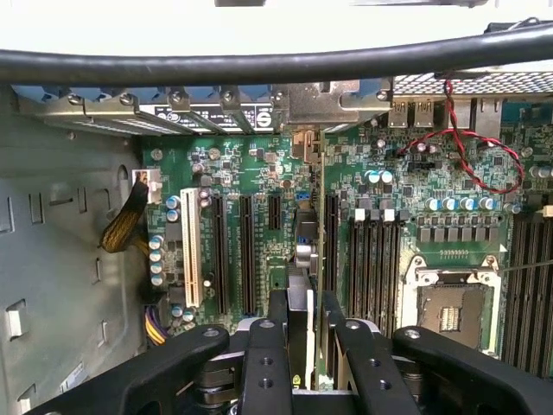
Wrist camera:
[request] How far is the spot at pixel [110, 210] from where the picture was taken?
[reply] 8.3 in
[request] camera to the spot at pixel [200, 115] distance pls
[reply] 6.2 in
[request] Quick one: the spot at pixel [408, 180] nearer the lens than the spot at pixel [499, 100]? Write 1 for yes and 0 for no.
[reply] 0
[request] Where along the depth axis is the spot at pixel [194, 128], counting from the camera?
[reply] 8.4 in
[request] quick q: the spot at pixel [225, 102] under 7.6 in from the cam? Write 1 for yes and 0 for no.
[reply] 1
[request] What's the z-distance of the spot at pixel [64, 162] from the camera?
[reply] 6.5 in
